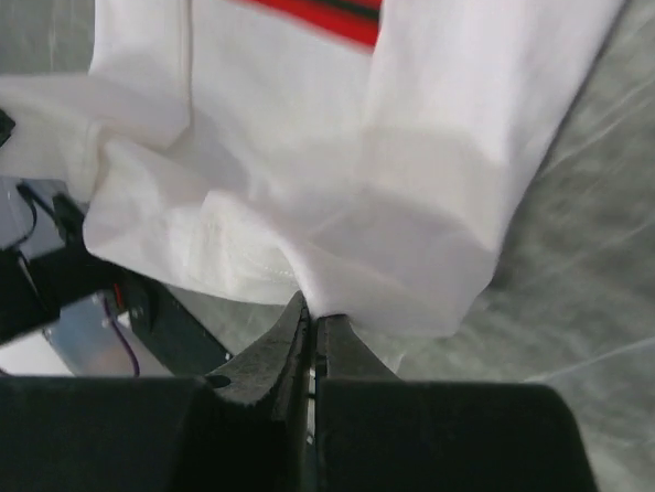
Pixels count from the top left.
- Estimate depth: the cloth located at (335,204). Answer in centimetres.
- Approx. 22.1 cm.
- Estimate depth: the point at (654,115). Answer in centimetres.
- Approx. 13.1 cm.
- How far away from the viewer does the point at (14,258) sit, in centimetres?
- Approx. 41.3 cm.
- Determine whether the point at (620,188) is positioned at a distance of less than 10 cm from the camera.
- No.
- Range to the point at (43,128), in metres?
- Approx. 0.239 m.
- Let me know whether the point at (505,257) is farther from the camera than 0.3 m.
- No.
